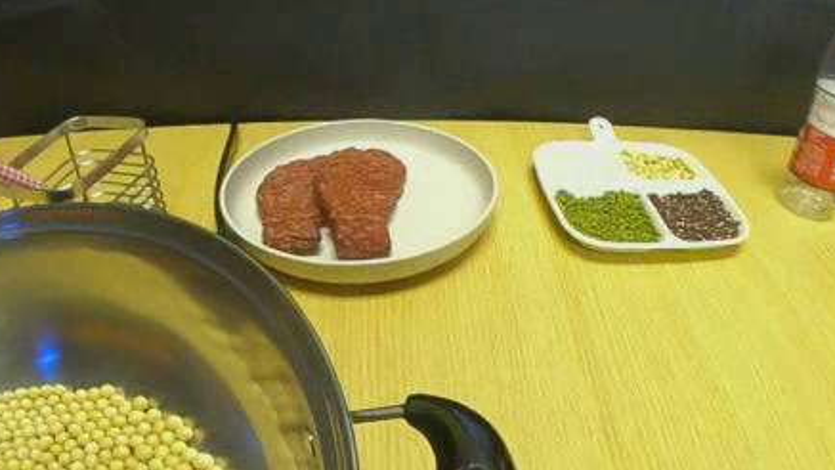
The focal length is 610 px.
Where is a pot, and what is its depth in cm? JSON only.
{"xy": [39, 394], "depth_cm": 22.6}
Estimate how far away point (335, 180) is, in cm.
45.3
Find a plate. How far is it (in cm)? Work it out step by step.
Pixel: (438, 213)
Edges: (216, 202), (497, 202)
Size in pixels = 497 - 216 = 281 px
True size ≈ 21.1 cm
Distance from the camera = focal length * true size / size in pixels = 610 * 21.1 / 281 = 45.8 cm
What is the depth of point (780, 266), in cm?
41.5
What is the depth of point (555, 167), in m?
0.51
